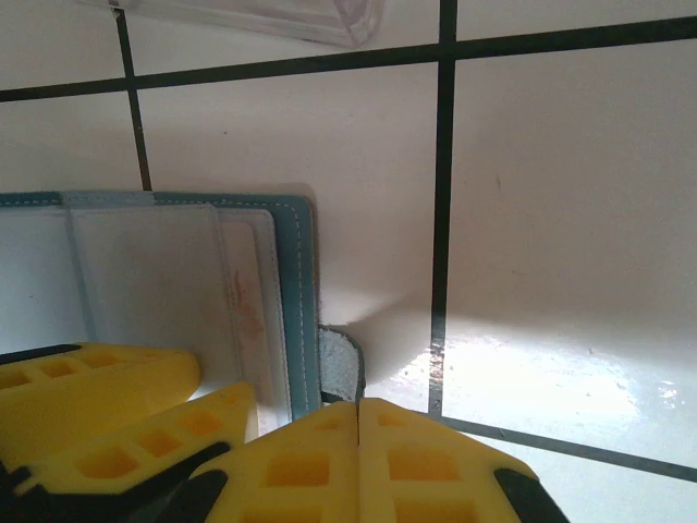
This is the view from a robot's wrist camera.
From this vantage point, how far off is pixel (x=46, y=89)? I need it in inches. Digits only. 5.9
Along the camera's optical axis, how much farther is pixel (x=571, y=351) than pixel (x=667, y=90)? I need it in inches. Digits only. 0.8
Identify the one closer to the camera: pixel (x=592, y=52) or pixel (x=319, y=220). pixel (x=592, y=52)
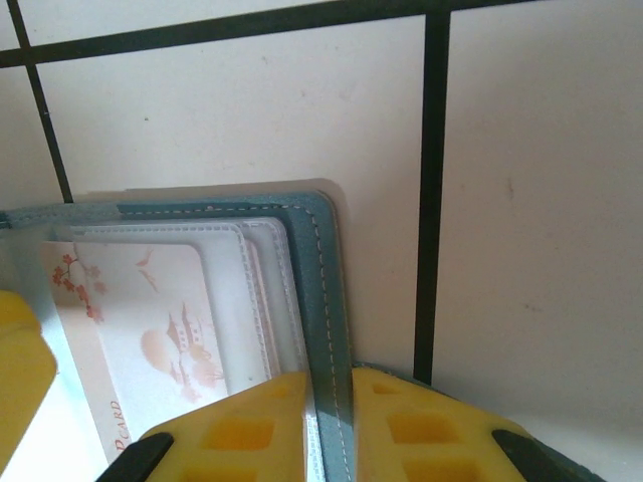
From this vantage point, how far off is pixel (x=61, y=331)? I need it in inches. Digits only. 4.9
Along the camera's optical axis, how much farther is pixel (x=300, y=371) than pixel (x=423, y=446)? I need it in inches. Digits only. 1.4
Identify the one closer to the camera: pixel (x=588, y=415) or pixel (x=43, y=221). pixel (x=588, y=415)
